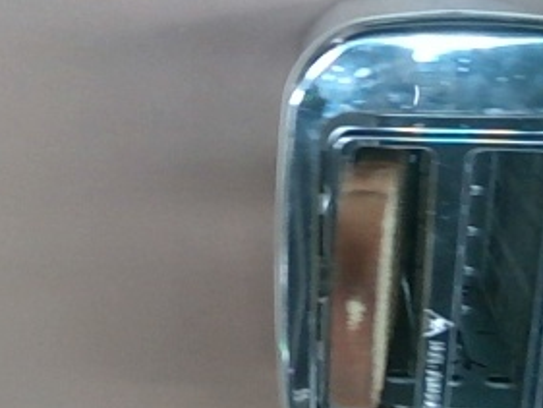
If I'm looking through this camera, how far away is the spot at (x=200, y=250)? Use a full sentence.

In this image, the depth of the spot at (x=200, y=250) is roughly 56.3cm.

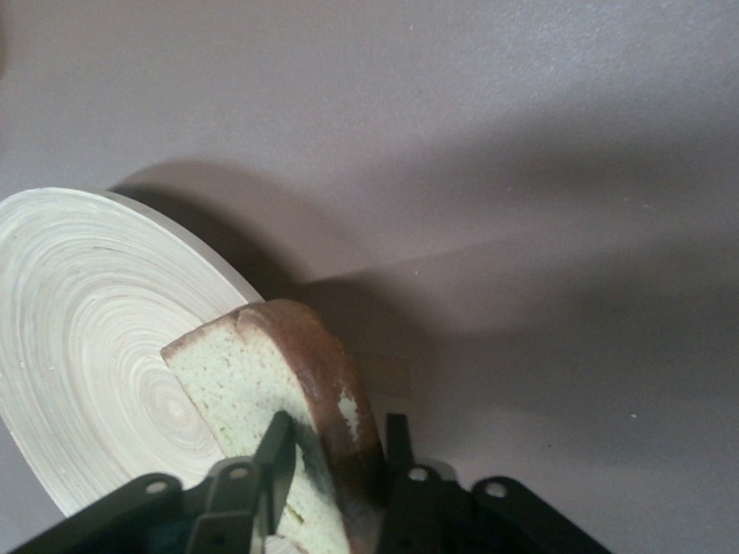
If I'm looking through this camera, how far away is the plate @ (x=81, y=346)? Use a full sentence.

In this image, the depth of the plate @ (x=81, y=346) is roughly 31.3cm.

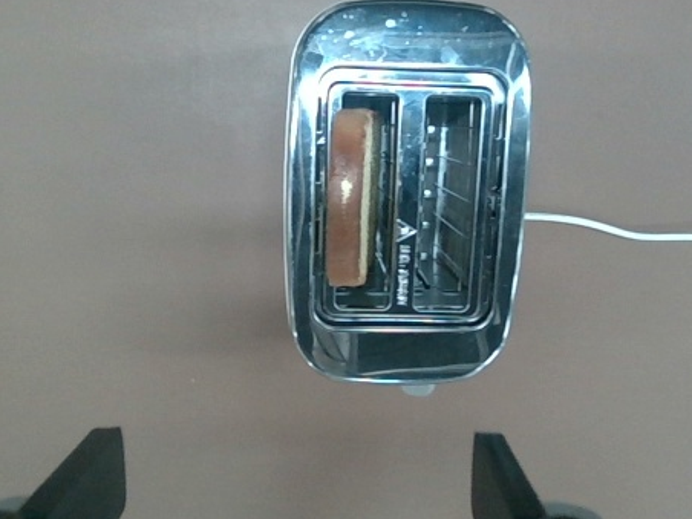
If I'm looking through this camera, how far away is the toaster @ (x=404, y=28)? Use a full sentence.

In this image, the depth of the toaster @ (x=404, y=28) is roughly 35.2cm.

